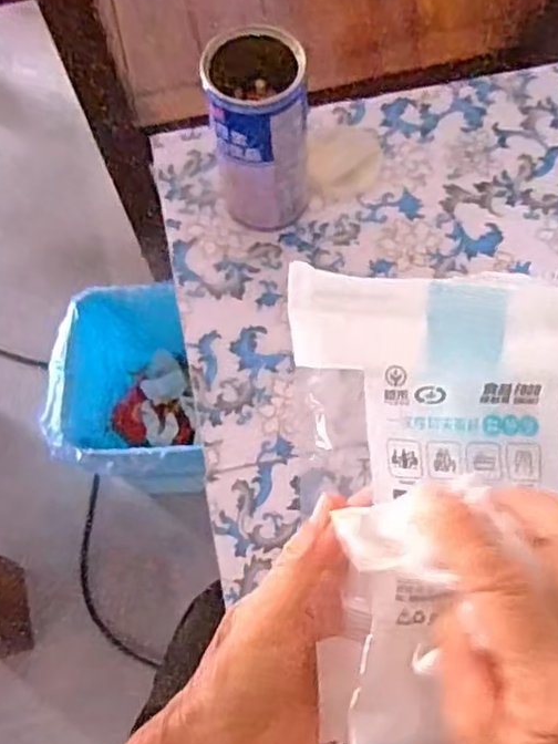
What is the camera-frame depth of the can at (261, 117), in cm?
50.0
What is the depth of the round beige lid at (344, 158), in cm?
57.0
